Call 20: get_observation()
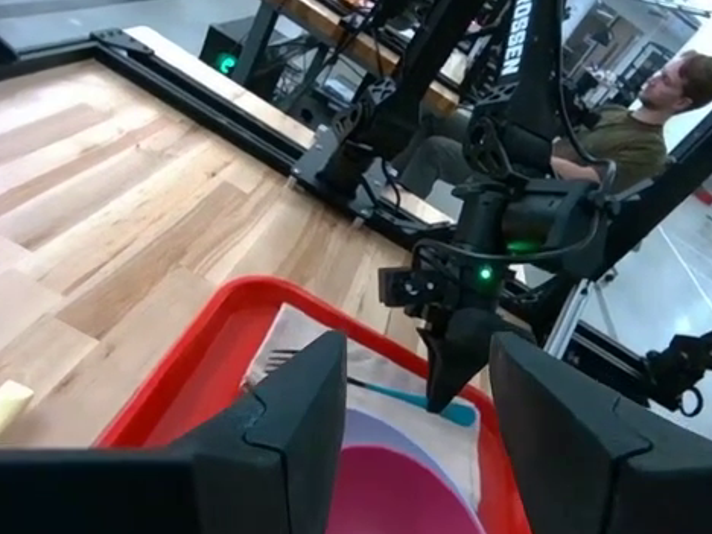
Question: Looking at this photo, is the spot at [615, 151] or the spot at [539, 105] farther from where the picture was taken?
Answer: spot at [615, 151]

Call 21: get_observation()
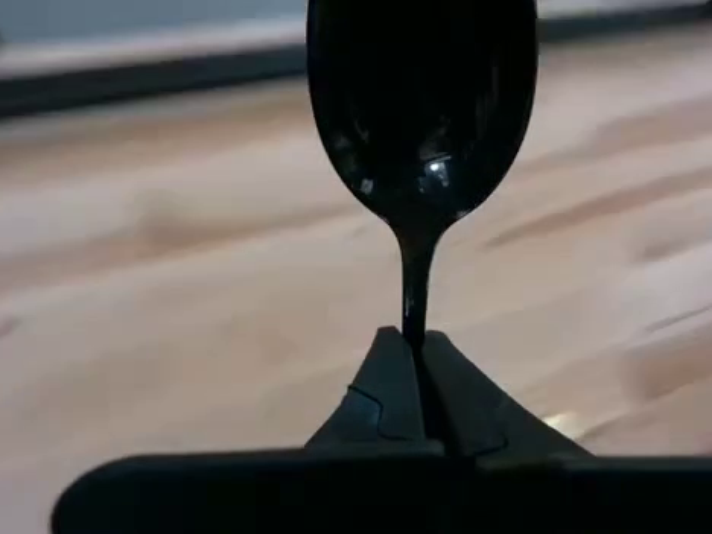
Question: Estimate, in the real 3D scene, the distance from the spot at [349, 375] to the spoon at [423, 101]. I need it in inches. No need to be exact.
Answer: 9

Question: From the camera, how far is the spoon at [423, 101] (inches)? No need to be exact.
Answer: 4

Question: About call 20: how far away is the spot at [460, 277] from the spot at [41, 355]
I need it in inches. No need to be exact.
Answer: 13

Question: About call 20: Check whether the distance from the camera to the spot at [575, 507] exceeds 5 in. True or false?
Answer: false

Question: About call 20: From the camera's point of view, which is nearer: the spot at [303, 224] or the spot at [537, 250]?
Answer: spot at [537, 250]

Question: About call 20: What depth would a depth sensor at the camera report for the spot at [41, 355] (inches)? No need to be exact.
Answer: 14

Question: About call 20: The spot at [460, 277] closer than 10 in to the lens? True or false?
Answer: false

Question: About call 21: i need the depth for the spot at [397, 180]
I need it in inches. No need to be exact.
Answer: 4

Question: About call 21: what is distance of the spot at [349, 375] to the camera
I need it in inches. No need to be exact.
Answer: 12

